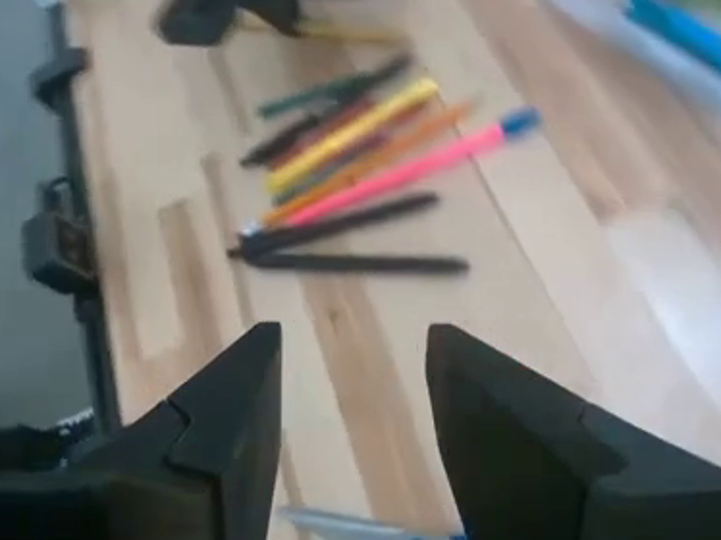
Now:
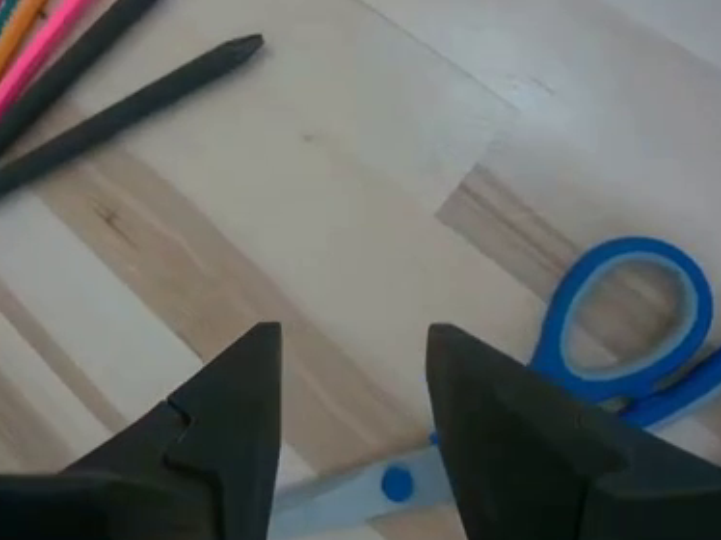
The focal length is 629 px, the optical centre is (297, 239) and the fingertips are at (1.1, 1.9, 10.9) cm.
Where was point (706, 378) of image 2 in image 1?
out of view
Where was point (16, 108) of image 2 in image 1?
[310, 226]
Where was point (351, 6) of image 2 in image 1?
[528, 275]
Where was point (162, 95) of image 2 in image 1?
[397, 264]
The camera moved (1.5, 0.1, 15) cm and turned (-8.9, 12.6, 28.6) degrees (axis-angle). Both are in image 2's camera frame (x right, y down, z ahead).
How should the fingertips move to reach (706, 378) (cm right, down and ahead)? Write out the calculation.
In image 1: out of view, so can't triangulate
Depth: about 17.1 cm
Right of the camera: about 11.3 cm
Down from the camera: about 3.8 cm
Offset = (right, down, depth) - fingertips = (11.3, 3.8, 17.1) - (1.1, 1.9, 10.9) = (10.2, 1.9, 6.2) cm
Between the fingers? no
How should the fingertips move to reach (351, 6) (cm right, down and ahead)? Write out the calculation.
In image 1: (528, 275)
Lens distortion: small
With the camera's turn undone = (528, 275) rotated by (8.9, -12.6, -28.6) degrees = (354, 103)
Parallax in y = 103 - 6 = 97 px
Pixels from centre = 103 - 239 = -136 px
Depth = (focal length * move down - pixels from centre * move ahead) / parallax = (629 * 0.1 - (-136) * 15) / 97 = (62.9 - (-2040)) / 97 = 2102.9 / 97 = 21.7 cm
Right of the camera = (x - centre x) * depth / focal length = (351 - 297) * 21.7 / 629 = 1.9 cm
Down from the camera = (y - centre y) * depth / focal length = (6 - 239) * 21.7 / 629 = -8.0 cm
Offset = (right, down, depth) - fingertips = (1.9, -8.0, 21.7) - (1.1, 1.9, 10.9) = (0.8, -9.9, 10.8) cm
Between the fingers? no
